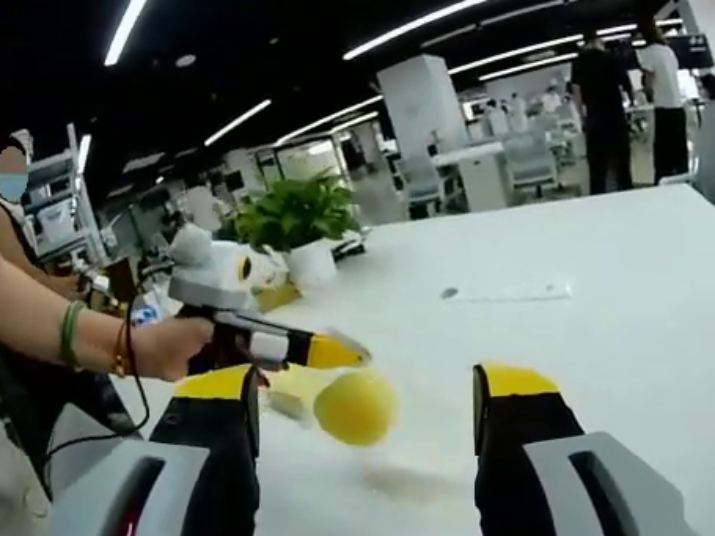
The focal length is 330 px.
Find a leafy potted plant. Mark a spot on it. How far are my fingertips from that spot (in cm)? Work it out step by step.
Where the fingertips would meet: at (392, 359), depth ≈ 12.8 cm
Leafy potted plant: at (302, 214), depth ≈ 90.9 cm
Ahead = object depth - fingertip depth = 90.9 - 12.8 = 78.1 cm
Right of the fingertips ≈ -18.4 cm
Down from the fingertips ≈ -8.2 cm
Total distance = √(ahead² + right² + down²) = √(78.1² + (-18.4)² + (-8.2)²) = 80.7 cm
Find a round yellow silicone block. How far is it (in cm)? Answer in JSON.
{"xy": [357, 406], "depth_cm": 27.0}
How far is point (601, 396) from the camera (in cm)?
27.4
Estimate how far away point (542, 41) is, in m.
4.789
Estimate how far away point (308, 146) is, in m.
5.494
